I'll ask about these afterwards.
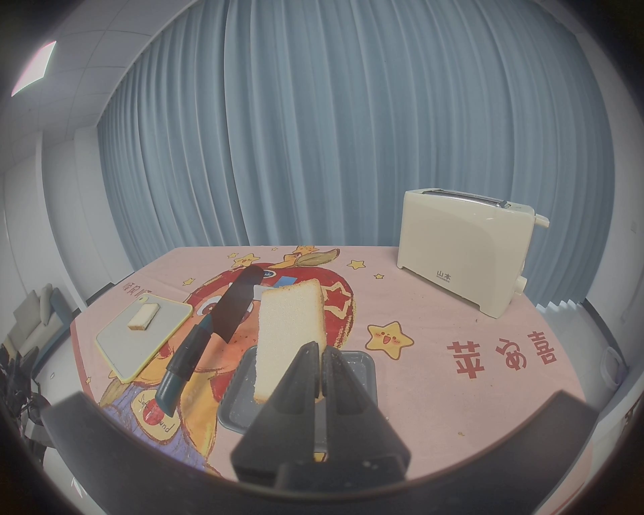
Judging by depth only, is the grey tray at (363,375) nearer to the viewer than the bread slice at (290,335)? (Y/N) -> N
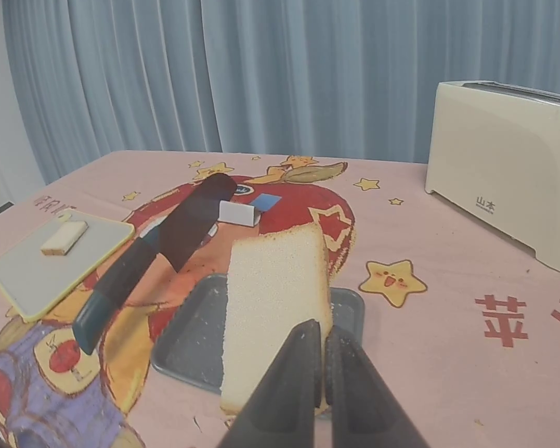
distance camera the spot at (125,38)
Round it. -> The spot at (125,38) sits about 1.17 metres away.
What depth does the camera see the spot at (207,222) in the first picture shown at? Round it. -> Depth: 1.20 metres.
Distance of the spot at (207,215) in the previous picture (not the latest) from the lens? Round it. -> Roughly 1.17 metres from the viewpoint.
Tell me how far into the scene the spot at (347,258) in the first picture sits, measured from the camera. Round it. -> Looks like 0.42 metres.
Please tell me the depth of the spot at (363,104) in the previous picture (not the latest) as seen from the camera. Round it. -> That's 0.64 metres.
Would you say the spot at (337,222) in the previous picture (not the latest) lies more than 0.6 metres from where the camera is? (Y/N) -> Y
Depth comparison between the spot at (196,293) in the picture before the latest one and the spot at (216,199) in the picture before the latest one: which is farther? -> The farther one is the spot at (216,199) in the picture before the latest one.
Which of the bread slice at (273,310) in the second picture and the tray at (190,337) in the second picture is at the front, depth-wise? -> It looks like the bread slice is nearer.
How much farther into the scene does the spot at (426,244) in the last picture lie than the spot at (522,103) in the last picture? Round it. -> Something like 0.09 metres.
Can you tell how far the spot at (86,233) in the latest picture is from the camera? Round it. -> The spot at (86,233) in the latest picture sits about 0.39 metres away.
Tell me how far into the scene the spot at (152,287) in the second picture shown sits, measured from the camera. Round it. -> About 0.28 metres from the camera.
